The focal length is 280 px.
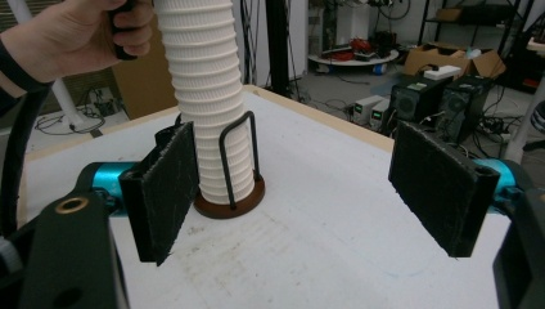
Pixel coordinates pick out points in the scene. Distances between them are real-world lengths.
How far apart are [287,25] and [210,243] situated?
1329 millimetres

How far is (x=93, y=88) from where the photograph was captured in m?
2.223

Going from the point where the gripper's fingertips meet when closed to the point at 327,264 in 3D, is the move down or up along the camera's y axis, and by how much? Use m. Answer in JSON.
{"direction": "down", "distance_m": 0.109}

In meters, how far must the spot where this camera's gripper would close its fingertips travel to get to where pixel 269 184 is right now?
0.311

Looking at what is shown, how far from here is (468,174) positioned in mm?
73

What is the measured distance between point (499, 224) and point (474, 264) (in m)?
0.079

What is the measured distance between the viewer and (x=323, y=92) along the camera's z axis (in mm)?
2559

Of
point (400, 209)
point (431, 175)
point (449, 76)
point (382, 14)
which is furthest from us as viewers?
point (382, 14)

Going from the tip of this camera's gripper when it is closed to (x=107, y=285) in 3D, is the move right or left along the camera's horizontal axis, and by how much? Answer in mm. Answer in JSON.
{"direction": "left", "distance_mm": 36}

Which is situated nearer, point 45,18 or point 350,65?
point 45,18

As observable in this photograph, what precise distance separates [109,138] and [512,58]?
286.7 cm

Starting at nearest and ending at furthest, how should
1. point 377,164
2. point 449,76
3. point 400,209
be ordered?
point 400,209 → point 377,164 → point 449,76

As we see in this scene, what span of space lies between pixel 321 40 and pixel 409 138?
10.687 ft

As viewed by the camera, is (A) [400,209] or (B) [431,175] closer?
(B) [431,175]

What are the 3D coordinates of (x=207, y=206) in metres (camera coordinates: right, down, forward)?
(-0.086, 0.069, 0.372)

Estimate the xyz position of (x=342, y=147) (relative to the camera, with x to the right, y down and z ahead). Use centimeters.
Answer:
(12.5, -1.3, 49.7)

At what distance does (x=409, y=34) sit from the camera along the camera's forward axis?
10.513ft

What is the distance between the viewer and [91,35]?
29.8 cm

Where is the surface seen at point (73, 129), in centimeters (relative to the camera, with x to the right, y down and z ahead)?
(-138.4, -17.7, 193.4)

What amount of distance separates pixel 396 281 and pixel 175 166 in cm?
27.5

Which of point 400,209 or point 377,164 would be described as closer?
point 400,209

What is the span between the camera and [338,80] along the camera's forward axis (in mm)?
2808

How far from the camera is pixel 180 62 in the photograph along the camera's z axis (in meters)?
0.278

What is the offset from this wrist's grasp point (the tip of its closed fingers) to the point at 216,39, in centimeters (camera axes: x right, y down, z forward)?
(-6.4, -12.2, 16.3)

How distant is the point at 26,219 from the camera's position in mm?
388

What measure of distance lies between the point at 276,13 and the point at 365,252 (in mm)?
1319

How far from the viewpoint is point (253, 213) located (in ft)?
1.219
